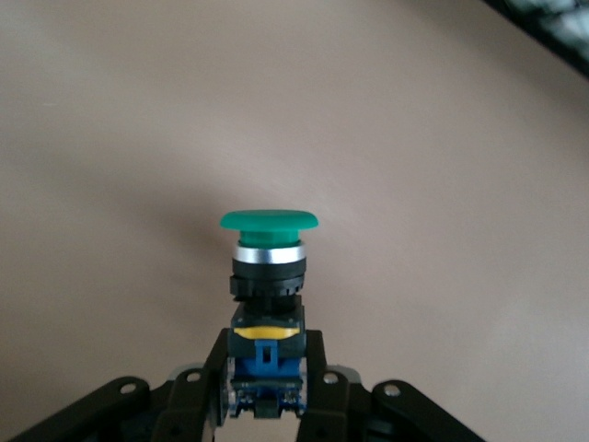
The camera's distance to point column 568, row 318 is greater than its distance to the button seen at column 268, row 267 by 0.212 m.
Taking point column 300, row 324 as the reference, point column 135, row 298 is farther away by 0.166 m.
The actual distance between the button seen at column 268, row 267 and point column 35, row 351 is close to 0.279 m.
Relative to the camera, point column 373, row 376 sits at a depth of 0.331 m.
The camera is separated from point column 46, row 174 by 0.288 m.
